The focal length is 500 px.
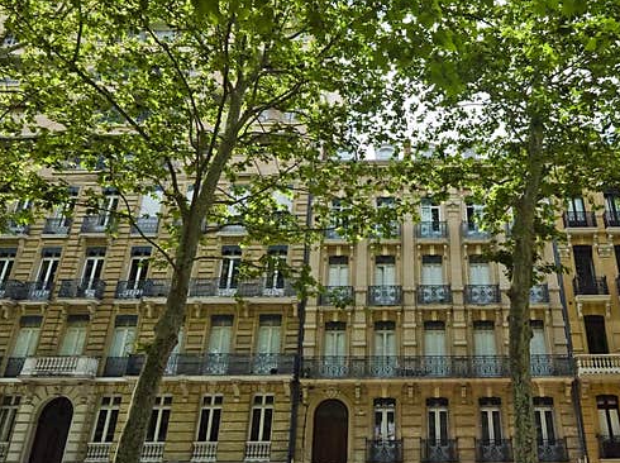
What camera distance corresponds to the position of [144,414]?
10187mm

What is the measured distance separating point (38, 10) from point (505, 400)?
18.9 meters

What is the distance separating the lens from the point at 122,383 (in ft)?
70.5

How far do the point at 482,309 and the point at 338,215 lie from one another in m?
10.6

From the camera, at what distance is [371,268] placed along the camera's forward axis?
22566 mm

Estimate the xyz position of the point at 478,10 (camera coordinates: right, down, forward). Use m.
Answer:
(2.96, -3.78, 8.64)

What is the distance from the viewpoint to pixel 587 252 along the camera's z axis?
21224 mm

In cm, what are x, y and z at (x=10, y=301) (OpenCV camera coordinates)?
(-1263, 319, 2390)

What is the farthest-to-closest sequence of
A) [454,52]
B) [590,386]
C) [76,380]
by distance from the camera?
[76,380], [590,386], [454,52]

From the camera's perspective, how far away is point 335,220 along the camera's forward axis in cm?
1410

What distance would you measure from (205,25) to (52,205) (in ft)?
18.3

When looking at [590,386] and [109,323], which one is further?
[109,323]

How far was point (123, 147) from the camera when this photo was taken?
12.0m

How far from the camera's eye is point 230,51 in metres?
13.0

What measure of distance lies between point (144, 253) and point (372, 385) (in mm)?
12403

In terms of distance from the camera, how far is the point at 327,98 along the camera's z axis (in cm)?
1524

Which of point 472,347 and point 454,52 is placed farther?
point 472,347

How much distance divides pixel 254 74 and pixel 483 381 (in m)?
14.3

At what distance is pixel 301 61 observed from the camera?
1222 centimetres

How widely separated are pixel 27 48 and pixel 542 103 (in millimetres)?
11471

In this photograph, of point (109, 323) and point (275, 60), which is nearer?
point (275, 60)

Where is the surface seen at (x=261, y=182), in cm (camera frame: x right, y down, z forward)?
(-118, -124, 1389)

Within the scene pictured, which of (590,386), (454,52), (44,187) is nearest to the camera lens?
(454,52)
